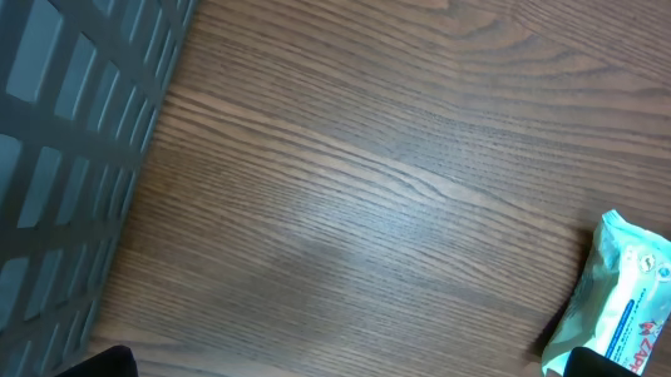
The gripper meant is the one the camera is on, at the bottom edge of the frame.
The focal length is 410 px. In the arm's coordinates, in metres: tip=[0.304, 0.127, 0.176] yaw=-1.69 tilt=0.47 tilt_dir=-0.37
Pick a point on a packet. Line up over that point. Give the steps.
Packet: pixel (635, 274)
Where the gripper would land: (308, 274)
Gap right in the picture: about 0.219 m
Gap up in the picture: about 0.002 m
Picture right, in the arm's axes = (cos(yaw), sin(yaw)) = (cos(-1.69), sin(-1.69)) = (-0.119, -0.993)
Picture up, in the arm's axes = (-sin(yaw), cos(yaw)) = (0.993, -0.119)
Move = gap right * picture right + gap up * picture up = 0.219 * (-0.119, -0.993) + 0.002 * (0.993, -0.119) = (-0.024, -0.218) m
Target = tip + move = (0.304, 0.127) + (-0.024, -0.218) = (0.280, -0.091) m
Distance to move = sqrt((-0.024)^2 + (-0.218)^2) = 0.219 m
Lined up to begin with (within 0.02 m)? 0.219 >= 0.02, so no
